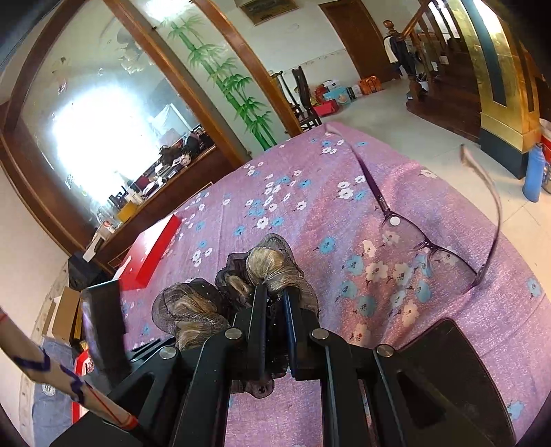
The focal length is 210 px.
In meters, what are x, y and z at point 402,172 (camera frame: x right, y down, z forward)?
(0.182, -0.090, 0.245)

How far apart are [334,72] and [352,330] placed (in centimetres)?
441.4

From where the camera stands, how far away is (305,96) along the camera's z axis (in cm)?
184.1

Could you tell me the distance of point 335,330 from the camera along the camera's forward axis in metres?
0.159

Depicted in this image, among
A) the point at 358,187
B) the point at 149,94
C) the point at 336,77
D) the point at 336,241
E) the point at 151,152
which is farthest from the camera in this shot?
the point at 336,77

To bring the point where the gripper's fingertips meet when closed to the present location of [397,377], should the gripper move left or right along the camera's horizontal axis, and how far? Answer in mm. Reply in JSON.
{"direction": "right", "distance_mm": 42}

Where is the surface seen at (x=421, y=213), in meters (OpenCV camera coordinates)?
(0.168, -0.027, 0.194)

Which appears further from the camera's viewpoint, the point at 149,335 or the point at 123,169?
the point at 123,169

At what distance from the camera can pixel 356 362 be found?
64 millimetres

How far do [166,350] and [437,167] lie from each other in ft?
5.709

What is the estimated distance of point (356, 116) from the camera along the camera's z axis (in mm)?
2438

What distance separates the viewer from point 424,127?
151.3 centimetres

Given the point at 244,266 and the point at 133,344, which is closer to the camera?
the point at 244,266

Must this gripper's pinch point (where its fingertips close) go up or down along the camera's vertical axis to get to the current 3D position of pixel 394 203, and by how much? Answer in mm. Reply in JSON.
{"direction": "up", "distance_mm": 78}

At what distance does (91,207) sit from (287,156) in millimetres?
1328

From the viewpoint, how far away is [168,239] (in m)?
0.535

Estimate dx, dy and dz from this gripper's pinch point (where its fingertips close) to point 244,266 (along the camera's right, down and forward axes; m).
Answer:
(-0.020, -0.017, 0.010)

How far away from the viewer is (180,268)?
1.317 ft

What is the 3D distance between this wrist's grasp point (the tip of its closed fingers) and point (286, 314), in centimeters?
3.7

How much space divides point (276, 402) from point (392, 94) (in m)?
3.986

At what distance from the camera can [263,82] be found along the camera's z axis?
0.568m

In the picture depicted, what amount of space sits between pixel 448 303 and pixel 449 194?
14.0 centimetres

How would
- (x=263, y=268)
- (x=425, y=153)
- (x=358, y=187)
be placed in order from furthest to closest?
(x=425, y=153) > (x=358, y=187) > (x=263, y=268)

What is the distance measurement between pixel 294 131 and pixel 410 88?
2.511 meters

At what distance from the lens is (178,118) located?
2.449ft

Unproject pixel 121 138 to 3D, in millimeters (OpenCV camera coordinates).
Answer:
(-754, -495, 773)

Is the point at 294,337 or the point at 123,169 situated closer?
the point at 294,337
